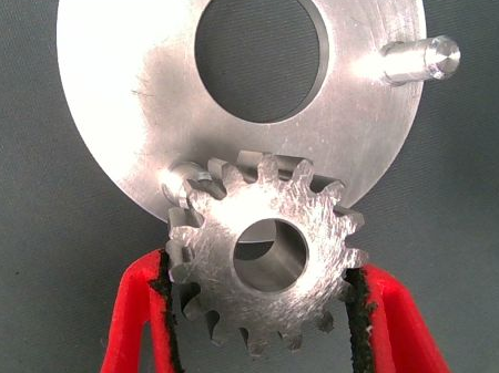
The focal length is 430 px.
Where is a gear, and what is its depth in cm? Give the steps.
Pixel: (264, 297)
Edge pixels: (251, 152), (282, 338)
Size in the image = sqrt((282 - 251)^2 + (338 - 152)^2) = 189 px
Physical size: about 3.9 cm
Distance = focal length * physical size / size in the image = 430 * 3.9 / 189 = 8.9 cm
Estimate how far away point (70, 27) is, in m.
0.13
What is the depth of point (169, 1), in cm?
13.7
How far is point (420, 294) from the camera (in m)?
0.19
